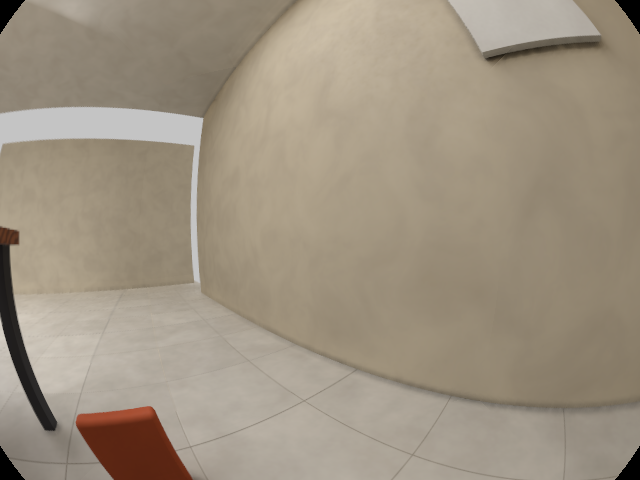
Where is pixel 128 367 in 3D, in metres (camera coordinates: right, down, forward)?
(-1.101, 0.733, 0.844)

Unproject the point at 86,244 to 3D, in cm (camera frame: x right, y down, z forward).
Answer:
(-432.7, 8.3, 266.9)

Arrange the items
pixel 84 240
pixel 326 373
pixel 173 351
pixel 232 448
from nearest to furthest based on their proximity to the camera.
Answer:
pixel 232 448
pixel 326 373
pixel 173 351
pixel 84 240

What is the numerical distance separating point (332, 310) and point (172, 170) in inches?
180.90

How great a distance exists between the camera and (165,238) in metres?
3.856

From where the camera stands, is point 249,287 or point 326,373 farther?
point 249,287

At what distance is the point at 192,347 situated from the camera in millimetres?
1268

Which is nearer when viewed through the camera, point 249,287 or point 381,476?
point 381,476

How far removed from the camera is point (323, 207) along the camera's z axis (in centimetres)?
117.6

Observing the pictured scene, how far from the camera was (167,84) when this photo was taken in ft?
7.181

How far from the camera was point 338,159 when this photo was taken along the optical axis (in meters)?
1.088

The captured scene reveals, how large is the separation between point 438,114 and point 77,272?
535.1 centimetres

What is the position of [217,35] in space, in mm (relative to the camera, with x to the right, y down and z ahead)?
(-1131, -2256, 1630)

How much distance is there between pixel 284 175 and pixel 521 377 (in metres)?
1.608

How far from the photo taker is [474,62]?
547 mm

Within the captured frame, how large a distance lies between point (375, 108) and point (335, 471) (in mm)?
1366

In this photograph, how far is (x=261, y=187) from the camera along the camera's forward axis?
1648 millimetres

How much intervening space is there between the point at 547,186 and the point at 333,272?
3.272ft

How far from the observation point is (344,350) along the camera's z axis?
109.3 cm

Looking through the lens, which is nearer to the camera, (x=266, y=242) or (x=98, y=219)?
(x=266, y=242)

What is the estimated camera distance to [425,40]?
26.28 inches

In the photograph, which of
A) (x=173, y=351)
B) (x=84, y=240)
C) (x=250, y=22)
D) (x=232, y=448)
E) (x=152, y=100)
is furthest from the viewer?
(x=84, y=240)

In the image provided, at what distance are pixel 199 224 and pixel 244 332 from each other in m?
2.129
